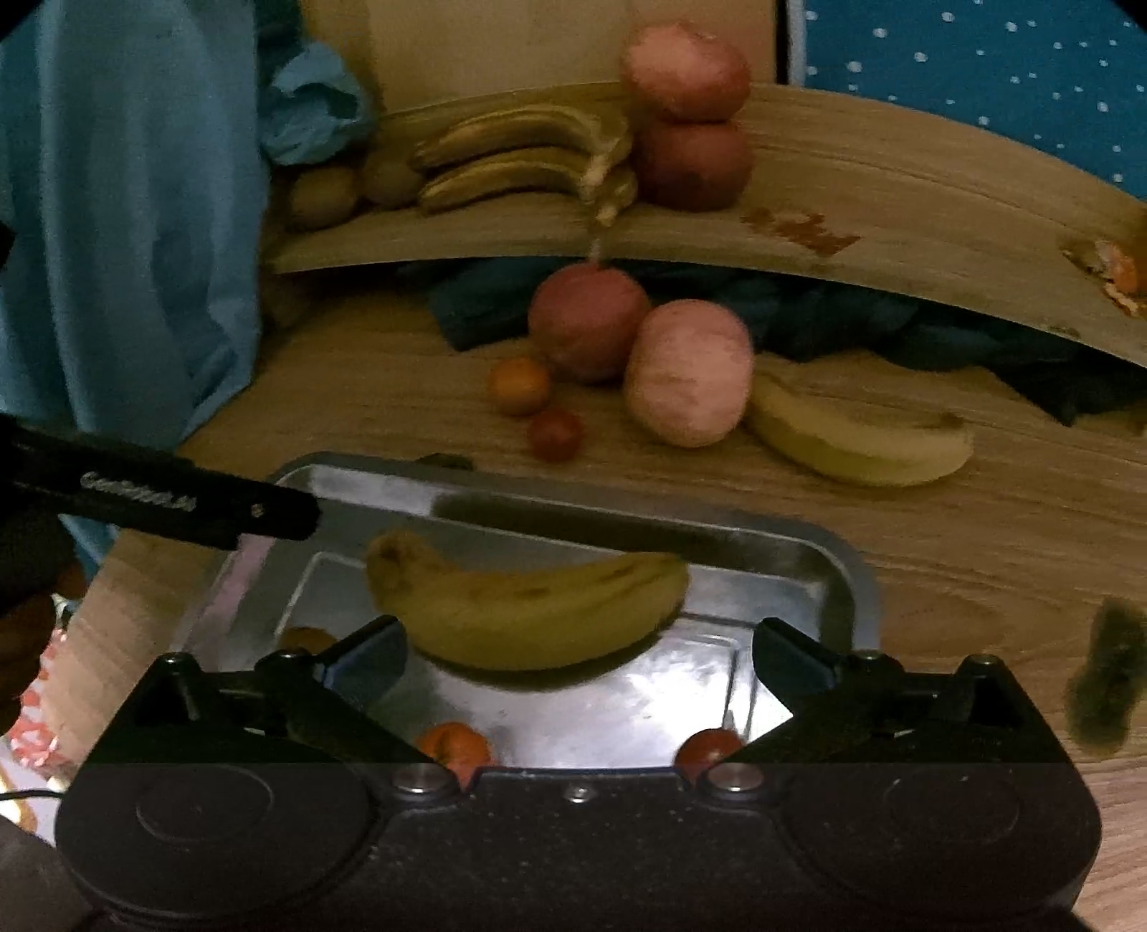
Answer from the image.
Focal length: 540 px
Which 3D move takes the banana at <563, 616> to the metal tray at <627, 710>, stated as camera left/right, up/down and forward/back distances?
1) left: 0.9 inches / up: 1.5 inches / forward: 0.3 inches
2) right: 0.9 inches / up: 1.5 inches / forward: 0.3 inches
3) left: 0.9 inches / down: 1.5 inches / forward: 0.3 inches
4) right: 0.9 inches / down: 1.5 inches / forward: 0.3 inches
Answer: 4) right: 0.9 inches / down: 1.5 inches / forward: 0.3 inches
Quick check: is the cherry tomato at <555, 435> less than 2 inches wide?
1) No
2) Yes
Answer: 2) Yes
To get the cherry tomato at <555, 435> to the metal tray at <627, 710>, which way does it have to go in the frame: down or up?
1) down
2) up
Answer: 1) down
